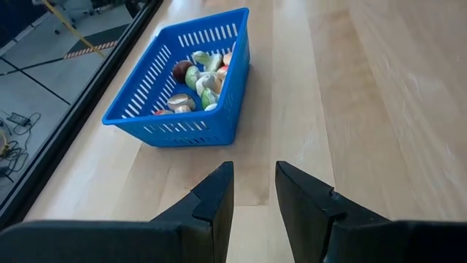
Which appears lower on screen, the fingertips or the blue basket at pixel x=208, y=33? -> the fingertips
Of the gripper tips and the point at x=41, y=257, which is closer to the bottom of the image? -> the point at x=41, y=257
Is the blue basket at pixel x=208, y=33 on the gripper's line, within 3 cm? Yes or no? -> no
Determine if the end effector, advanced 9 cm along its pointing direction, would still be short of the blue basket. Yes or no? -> yes
